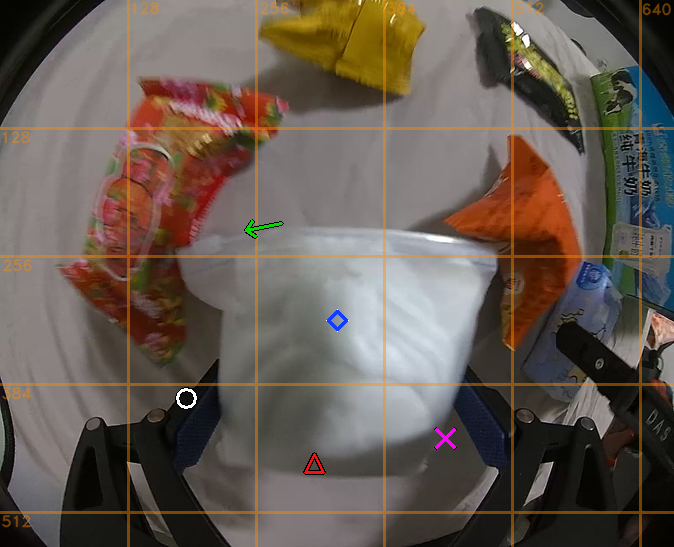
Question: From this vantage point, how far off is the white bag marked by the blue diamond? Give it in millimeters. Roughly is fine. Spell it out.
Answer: eighty millimetres

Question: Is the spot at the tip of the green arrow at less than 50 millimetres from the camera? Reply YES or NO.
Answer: NO

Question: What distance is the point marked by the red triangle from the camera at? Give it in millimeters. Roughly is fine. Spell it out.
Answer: seventy-six millimetres

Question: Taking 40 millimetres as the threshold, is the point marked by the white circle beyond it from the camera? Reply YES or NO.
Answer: YES

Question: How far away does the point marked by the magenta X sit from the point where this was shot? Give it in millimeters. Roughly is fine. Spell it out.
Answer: one hundred fifty-six millimetres

